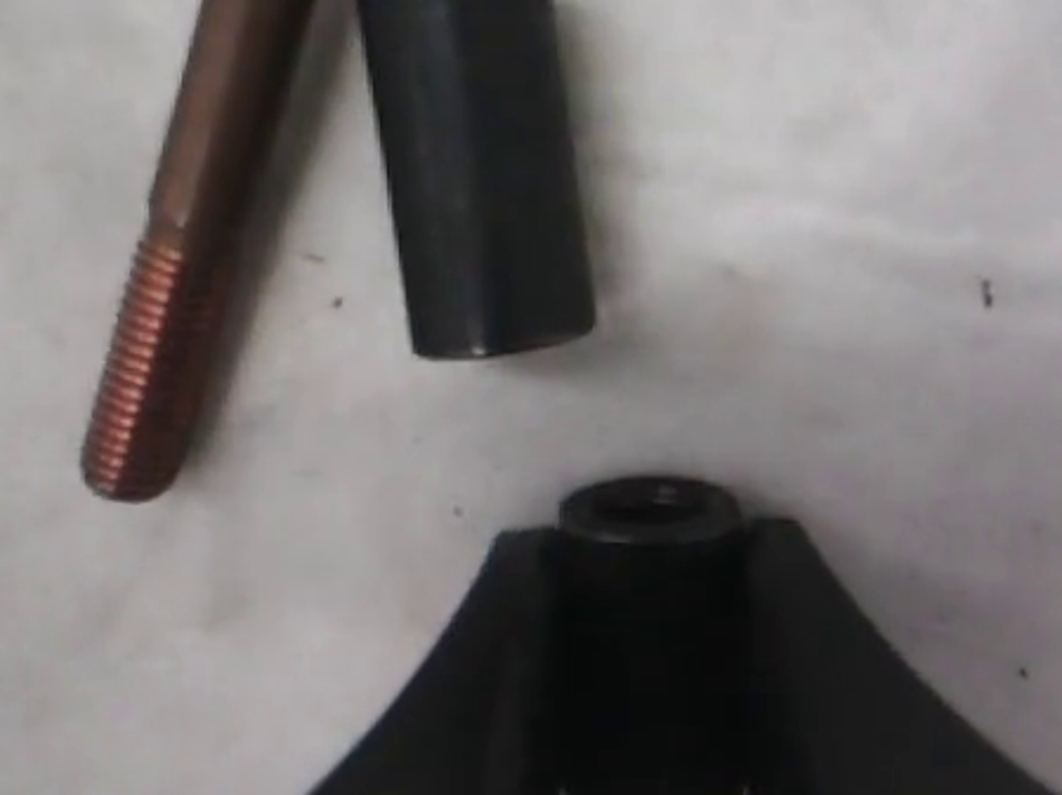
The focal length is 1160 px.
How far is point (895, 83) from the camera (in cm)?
11.1
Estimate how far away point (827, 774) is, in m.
0.075
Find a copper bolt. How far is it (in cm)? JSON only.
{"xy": [232, 126], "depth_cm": 10.7}
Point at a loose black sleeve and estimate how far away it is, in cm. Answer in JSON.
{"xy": [480, 166], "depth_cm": 10.0}
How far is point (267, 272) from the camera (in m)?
0.117
